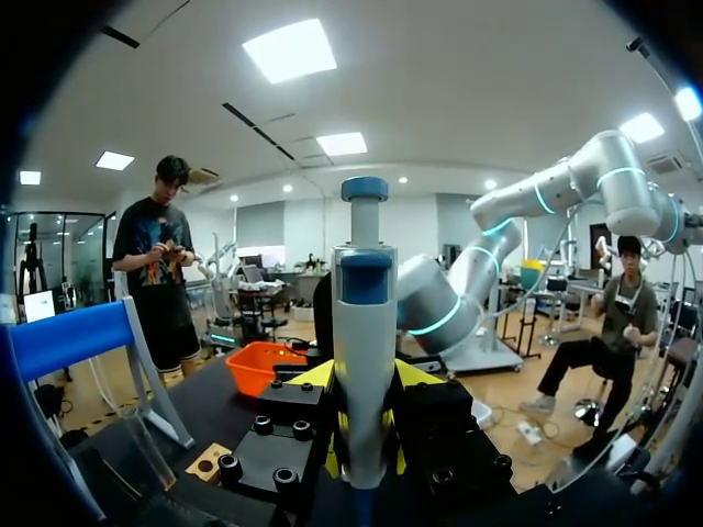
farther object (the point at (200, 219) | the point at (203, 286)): the point at (200, 219)
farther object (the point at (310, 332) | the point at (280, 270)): the point at (280, 270)
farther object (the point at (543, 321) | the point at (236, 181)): the point at (236, 181)
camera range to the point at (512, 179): 3.53 meters
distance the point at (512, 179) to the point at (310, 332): 4.50 meters
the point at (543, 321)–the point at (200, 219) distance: 7.53 meters
